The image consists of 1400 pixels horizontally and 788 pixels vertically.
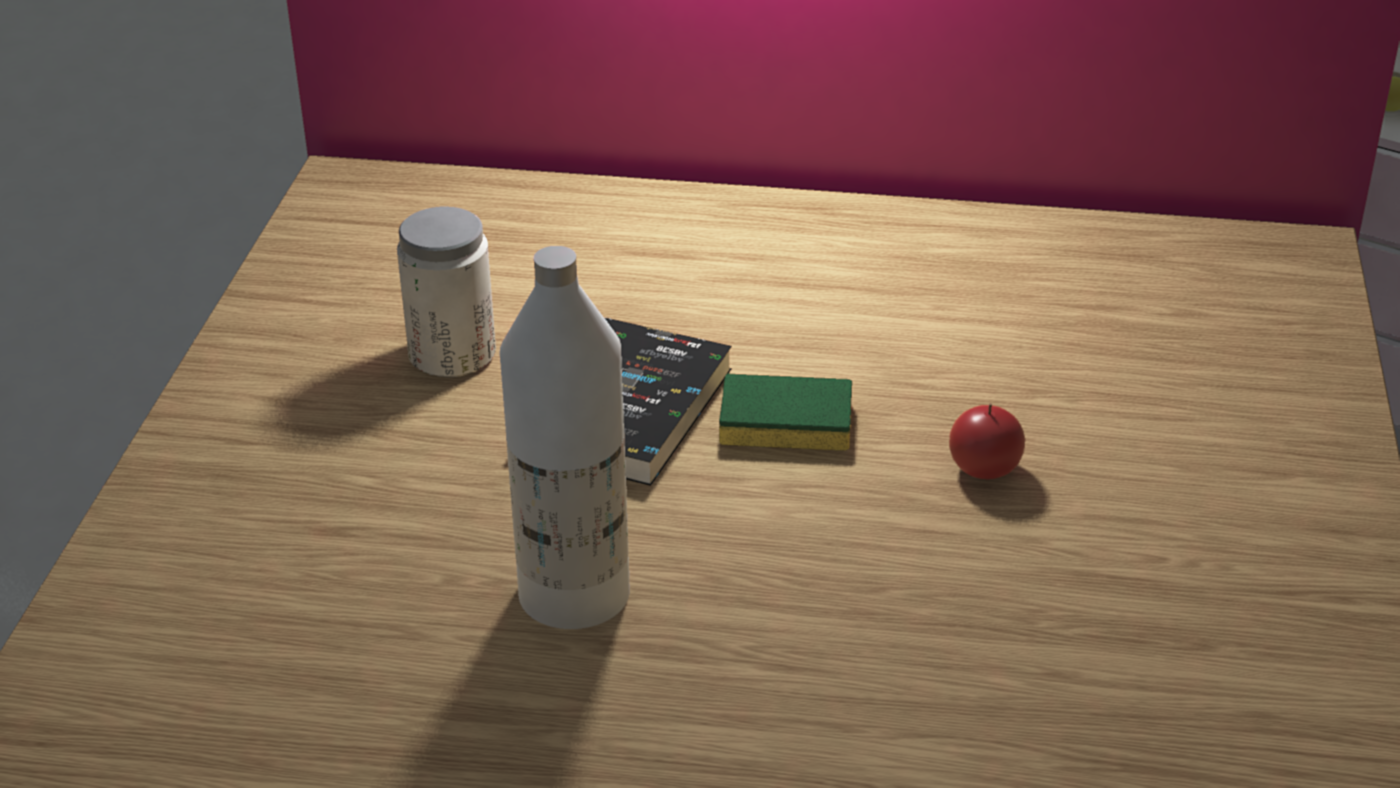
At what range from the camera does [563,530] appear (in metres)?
1.540

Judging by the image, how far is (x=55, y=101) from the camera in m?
4.013

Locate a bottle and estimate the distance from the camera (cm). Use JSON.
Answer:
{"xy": [566, 451], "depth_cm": 149.7}

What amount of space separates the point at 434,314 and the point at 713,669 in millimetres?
457

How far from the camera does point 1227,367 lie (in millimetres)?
1876

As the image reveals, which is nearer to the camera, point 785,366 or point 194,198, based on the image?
point 785,366

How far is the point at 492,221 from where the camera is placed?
6.876 feet

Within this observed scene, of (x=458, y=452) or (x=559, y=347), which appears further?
(x=458, y=452)

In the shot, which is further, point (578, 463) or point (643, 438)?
point (643, 438)

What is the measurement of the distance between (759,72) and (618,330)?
367 millimetres

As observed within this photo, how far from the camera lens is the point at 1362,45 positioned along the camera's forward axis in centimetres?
198.3

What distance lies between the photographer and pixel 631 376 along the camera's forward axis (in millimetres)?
1828

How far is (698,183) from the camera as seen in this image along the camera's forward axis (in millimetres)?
2155

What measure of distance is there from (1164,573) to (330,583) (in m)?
0.664

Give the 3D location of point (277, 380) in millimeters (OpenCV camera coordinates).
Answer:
(-383, -12, 1872)

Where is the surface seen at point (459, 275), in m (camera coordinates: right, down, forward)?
(-0.210, -0.104, 1.808)

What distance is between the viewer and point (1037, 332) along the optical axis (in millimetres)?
1925

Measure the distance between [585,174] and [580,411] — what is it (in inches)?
29.96
